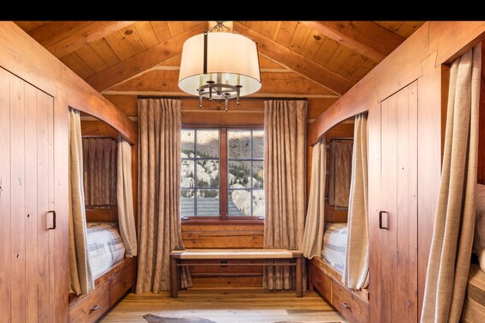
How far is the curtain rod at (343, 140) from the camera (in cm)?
483.6
